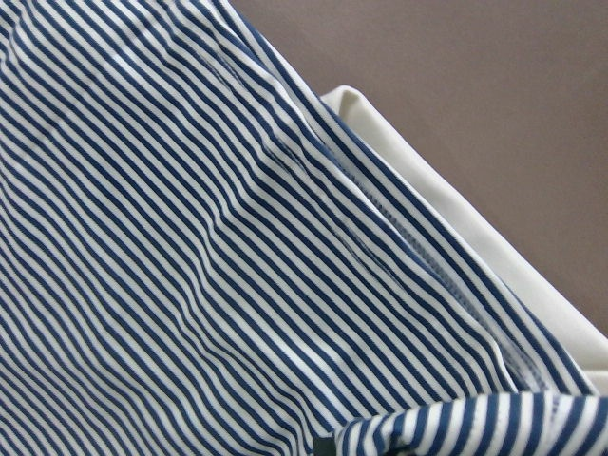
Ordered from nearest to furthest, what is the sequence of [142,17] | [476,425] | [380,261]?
[476,425] → [380,261] → [142,17]

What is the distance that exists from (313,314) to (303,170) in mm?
65

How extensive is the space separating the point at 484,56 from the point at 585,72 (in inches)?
1.65

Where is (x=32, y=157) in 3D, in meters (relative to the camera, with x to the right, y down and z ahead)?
(-0.138, -0.035, 0.222)

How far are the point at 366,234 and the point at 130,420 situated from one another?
0.15m

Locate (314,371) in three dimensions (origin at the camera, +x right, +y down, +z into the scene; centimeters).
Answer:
(0.4, 6.4, 19.2)

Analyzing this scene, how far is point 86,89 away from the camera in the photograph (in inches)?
8.39

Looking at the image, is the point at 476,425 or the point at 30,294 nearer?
the point at 476,425

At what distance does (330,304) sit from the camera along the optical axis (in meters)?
0.20

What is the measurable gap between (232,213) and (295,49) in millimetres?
80

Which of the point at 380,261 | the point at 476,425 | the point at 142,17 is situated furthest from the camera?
the point at 142,17

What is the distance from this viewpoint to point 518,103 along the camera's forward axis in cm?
18.8

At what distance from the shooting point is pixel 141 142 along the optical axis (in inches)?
8.28

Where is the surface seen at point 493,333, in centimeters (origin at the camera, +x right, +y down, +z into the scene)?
(7.7, 4.4, 18.0)

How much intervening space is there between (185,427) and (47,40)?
0.20 m

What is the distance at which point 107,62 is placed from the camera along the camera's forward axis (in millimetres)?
209

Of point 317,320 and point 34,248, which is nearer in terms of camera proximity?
point 317,320

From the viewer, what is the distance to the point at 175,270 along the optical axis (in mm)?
210

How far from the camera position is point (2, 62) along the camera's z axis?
0.718 feet

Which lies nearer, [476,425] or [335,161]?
[476,425]

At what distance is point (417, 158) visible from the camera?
0.623 feet

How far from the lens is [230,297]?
202 millimetres

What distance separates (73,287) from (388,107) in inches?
6.83
